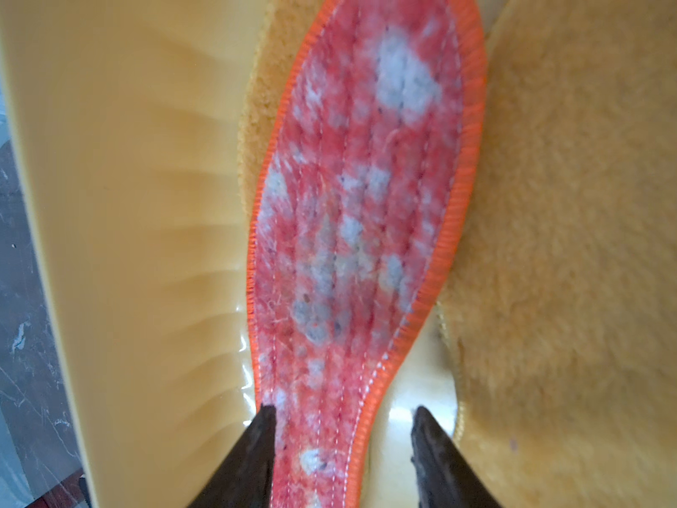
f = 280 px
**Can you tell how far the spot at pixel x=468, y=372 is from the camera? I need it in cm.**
Roughly 10.0 centimeters from the viewpoint.

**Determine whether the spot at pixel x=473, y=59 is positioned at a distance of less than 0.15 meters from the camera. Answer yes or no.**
yes

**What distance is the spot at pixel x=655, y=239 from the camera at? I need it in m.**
It's about 0.072 meters away.

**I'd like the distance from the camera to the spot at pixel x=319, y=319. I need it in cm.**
Approximately 10.7 centimeters.

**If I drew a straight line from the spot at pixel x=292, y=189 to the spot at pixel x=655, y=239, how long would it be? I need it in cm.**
I'd say 10.3 centimeters.

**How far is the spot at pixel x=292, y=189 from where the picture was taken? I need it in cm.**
10.1 centimeters, roughly.

